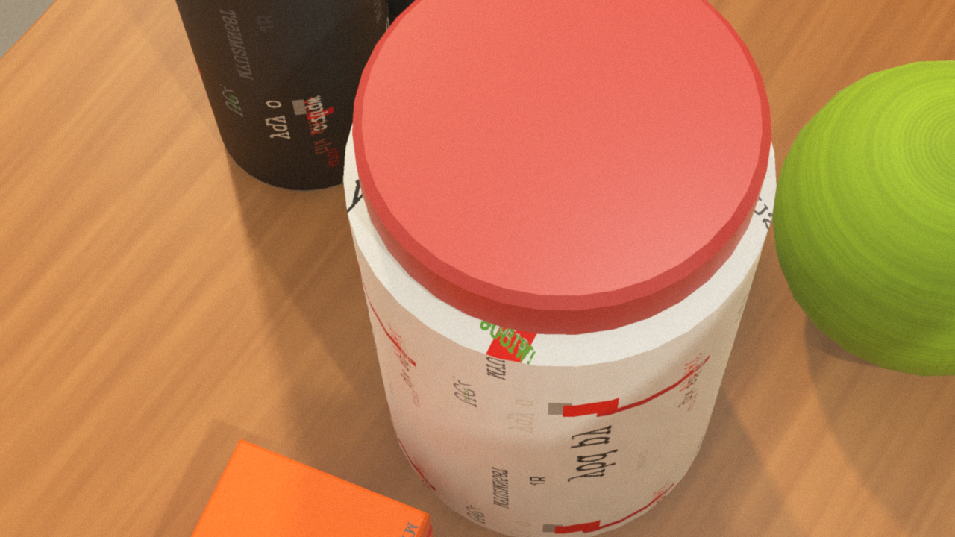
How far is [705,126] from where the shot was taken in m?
0.296

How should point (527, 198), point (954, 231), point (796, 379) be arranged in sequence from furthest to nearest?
point (796, 379), point (954, 231), point (527, 198)

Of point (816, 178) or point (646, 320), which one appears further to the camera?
point (816, 178)

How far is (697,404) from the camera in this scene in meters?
0.355

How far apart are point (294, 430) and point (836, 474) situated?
0.471 ft

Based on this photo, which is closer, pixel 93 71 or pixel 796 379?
pixel 796 379

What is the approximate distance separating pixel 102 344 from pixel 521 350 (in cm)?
17.8

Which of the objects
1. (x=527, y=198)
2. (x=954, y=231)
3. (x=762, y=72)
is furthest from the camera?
(x=762, y=72)

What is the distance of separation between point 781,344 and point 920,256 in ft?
0.227

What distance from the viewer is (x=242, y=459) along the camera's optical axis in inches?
14.92

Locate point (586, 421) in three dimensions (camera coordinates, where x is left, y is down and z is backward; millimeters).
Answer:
(-22, 31, -326)

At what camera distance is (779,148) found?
1.503 ft

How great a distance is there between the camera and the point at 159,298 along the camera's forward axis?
0.442 meters

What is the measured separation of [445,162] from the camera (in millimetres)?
294

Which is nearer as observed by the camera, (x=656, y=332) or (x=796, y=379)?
(x=656, y=332)

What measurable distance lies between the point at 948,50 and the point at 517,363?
232 millimetres

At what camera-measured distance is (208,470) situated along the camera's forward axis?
420 millimetres

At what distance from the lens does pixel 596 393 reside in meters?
0.312

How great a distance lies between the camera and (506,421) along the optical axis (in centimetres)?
32.8

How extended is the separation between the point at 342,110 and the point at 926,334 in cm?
15.9

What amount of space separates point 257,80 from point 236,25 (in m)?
0.023

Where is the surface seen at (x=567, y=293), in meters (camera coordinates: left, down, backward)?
(-0.016, 0.004, -0.282)

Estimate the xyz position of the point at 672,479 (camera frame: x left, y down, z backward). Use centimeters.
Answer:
(-4.9, 5.3, -39.7)
